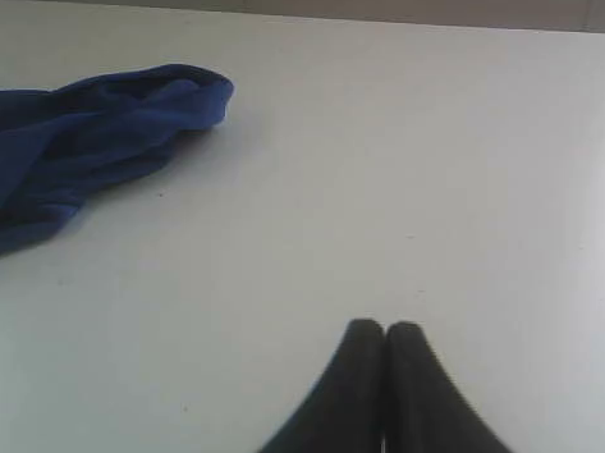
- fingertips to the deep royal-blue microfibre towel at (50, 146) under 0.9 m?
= Yes
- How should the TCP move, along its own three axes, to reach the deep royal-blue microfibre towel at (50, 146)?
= 0.217 m left, 0.042 m down, 0.310 m forward
